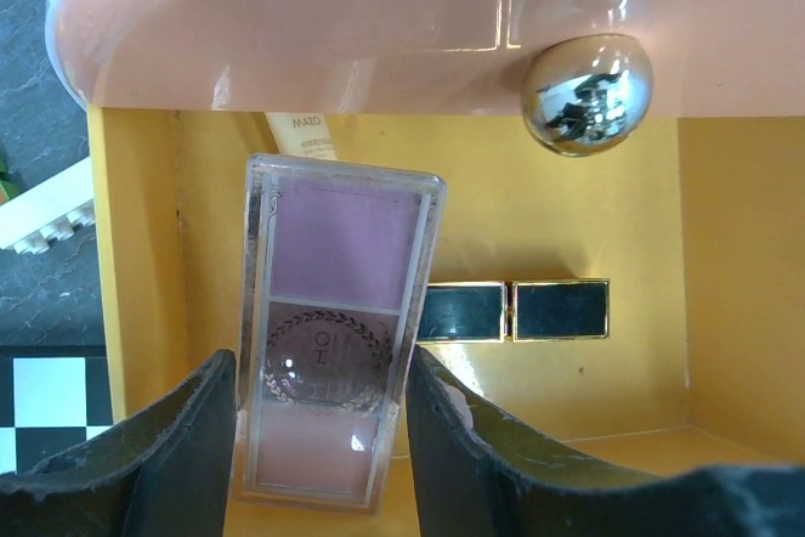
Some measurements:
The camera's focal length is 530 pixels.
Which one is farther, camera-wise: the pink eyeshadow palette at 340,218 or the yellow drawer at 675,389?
the yellow drawer
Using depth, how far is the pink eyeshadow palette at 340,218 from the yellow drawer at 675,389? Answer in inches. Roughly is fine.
7 inches
